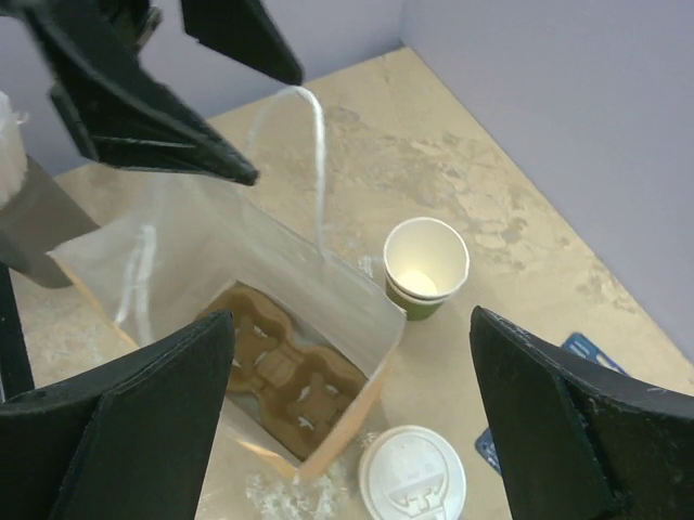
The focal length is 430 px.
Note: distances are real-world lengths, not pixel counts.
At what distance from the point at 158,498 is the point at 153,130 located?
17.1 cm

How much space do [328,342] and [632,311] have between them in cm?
39.2

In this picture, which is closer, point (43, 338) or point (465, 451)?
point (465, 451)

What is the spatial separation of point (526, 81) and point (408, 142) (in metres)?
0.18

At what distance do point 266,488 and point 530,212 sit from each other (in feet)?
1.61

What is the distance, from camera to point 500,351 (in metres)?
0.12

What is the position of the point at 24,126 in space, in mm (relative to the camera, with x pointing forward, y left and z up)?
(572, 449, 191)

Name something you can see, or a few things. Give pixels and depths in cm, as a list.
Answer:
- pulp cup carrier (287,379): 46.6 cm

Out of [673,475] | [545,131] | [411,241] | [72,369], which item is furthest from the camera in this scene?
[545,131]

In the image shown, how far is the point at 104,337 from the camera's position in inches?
20.39

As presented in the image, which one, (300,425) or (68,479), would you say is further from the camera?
(300,425)

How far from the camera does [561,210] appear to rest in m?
0.60

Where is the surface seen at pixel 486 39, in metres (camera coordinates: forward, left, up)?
(0.592, -0.183, 0.319)

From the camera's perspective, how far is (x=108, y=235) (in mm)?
295

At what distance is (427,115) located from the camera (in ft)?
2.25

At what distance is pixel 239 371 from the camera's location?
19.27 inches

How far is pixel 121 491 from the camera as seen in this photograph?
78 millimetres

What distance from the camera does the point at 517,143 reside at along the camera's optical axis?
0.63 metres
